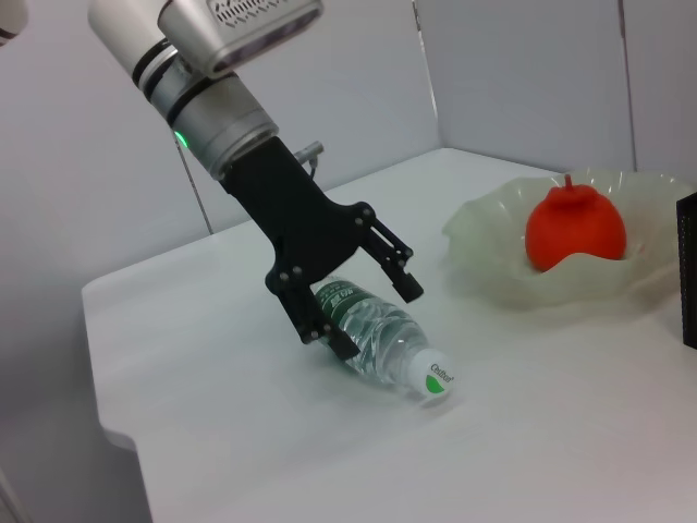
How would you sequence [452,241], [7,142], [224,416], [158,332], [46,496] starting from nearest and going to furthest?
[224,416]
[452,241]
[158,332]
[7,142]
[46,496]

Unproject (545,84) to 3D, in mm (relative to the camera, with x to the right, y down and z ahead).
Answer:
(234, -221, 820)

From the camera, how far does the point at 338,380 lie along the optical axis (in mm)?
547

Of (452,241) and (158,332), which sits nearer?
(452,241)

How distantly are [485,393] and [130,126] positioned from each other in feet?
2.117

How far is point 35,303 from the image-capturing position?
2.996 ft

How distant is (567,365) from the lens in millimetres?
488

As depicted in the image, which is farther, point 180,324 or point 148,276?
point 148,276

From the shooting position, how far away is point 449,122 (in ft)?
3.456

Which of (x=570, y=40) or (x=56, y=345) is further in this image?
(x=56, y=345)

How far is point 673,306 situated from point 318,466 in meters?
0.302

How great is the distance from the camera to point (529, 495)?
0.387m

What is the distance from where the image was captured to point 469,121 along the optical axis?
1001 millimetres

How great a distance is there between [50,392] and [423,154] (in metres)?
0.672

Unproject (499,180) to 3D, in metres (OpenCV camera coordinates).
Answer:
(0.192, -0.111, 0.884)

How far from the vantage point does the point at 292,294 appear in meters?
0.436

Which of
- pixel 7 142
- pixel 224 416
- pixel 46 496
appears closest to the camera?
pixel 224 416

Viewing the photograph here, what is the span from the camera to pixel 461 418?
46.4 centimetres

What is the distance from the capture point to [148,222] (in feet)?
3.115

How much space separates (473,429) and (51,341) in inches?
27.67

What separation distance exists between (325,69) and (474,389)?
641 millimetres

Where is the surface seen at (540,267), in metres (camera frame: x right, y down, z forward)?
(0.171, 0.004, 0.613)

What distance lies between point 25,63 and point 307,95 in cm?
37.5
